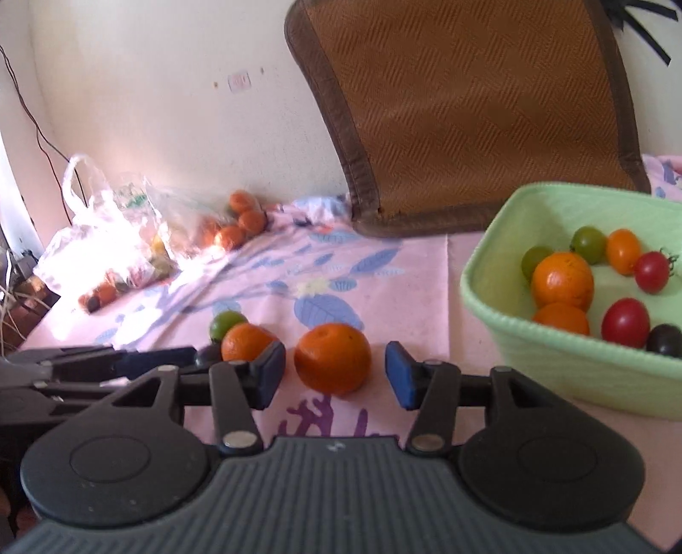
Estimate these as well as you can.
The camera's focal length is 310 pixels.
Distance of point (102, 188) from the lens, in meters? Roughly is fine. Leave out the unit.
0.35
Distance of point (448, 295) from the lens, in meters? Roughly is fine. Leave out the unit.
0.20
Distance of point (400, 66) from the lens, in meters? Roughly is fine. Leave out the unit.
0.29
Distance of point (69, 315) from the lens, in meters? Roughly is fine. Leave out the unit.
0.38
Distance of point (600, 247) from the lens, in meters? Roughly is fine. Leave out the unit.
0.16
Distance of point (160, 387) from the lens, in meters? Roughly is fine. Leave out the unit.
0.07
